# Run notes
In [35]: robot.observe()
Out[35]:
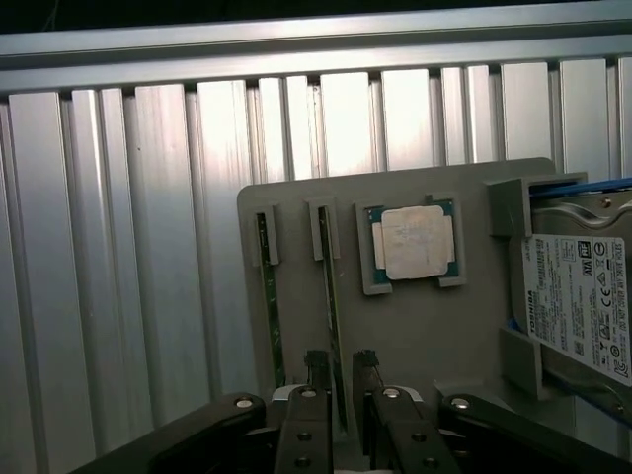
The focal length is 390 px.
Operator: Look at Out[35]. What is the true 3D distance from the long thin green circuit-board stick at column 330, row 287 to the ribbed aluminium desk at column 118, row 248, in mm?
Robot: Around 141 mm.
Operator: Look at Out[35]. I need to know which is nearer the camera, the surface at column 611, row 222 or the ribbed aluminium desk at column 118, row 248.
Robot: That's the surface at column 611, row 222.
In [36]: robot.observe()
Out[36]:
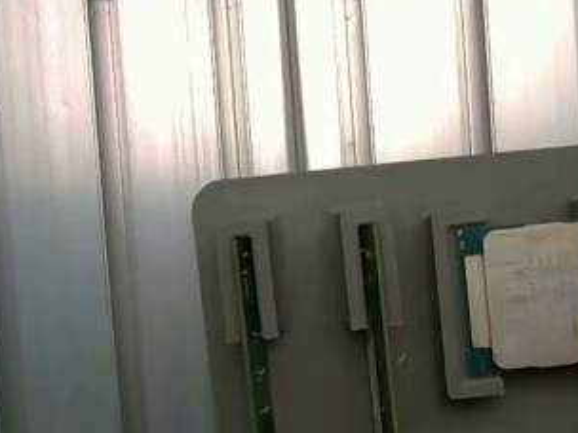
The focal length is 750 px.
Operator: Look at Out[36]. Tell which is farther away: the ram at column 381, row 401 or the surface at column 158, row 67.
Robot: The surface at column 158, row 67.
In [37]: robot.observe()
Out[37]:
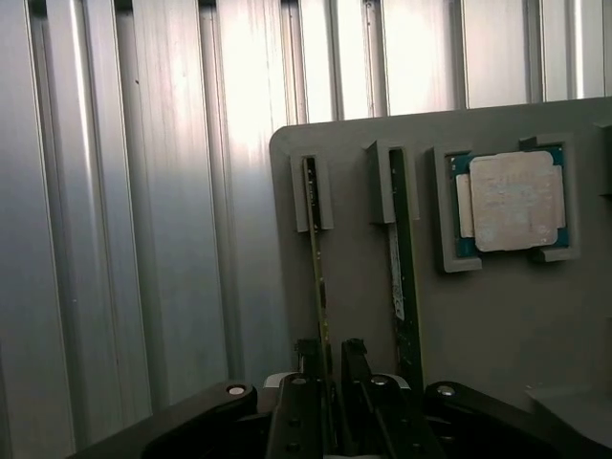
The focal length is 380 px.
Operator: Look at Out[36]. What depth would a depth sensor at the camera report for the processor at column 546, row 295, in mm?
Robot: That's 221 mm.
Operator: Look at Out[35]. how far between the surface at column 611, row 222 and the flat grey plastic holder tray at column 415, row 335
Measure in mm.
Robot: Around 129 mm.
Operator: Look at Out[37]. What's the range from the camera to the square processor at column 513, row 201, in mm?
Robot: 166 mm, roughly.
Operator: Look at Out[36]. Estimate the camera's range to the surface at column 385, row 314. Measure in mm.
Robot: About 208 mm from the camera.
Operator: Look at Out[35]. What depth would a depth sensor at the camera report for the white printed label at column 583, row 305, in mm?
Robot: It's 181 mm away.
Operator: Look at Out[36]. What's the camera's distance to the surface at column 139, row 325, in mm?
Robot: Depth: 246 mm.
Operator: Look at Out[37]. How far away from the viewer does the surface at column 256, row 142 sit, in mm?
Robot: The depth is 185 mm.
